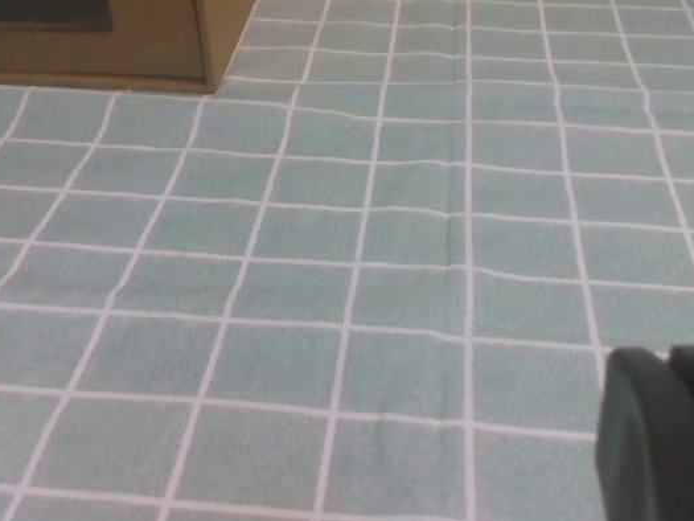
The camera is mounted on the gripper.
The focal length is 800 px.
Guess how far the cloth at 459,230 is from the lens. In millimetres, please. Depth: 357 mm.
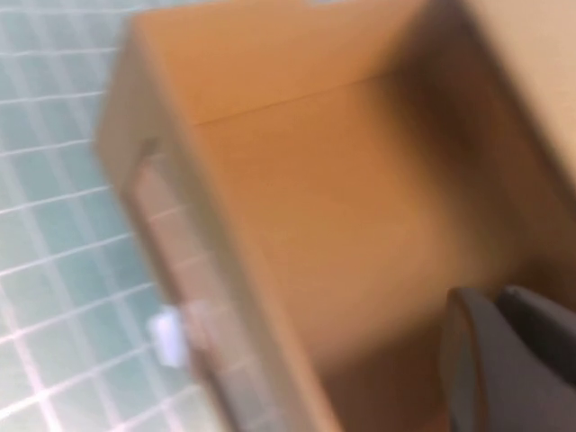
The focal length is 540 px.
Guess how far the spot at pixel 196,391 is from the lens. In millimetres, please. Depth: 457 mm.
